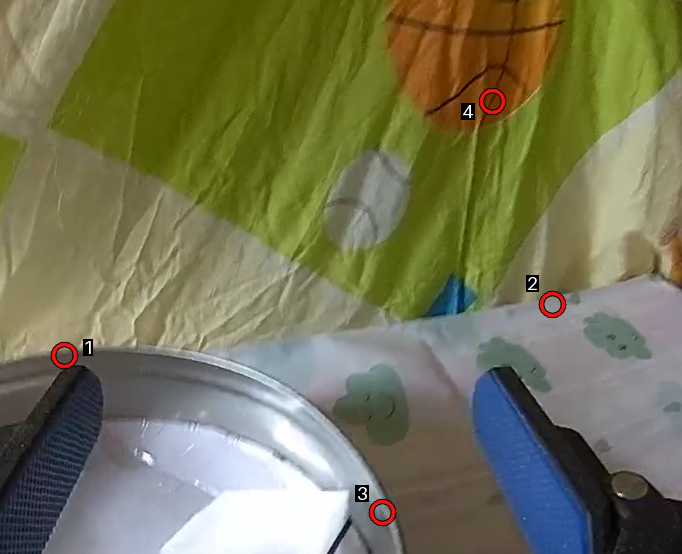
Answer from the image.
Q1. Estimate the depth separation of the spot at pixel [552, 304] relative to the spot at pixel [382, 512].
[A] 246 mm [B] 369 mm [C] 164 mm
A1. A

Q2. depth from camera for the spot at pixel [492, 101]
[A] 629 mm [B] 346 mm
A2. B

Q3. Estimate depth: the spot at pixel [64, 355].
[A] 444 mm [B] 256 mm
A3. B

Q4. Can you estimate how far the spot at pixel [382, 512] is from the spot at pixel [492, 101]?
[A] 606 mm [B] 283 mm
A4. B

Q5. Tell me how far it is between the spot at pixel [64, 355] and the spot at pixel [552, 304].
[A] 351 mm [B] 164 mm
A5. A

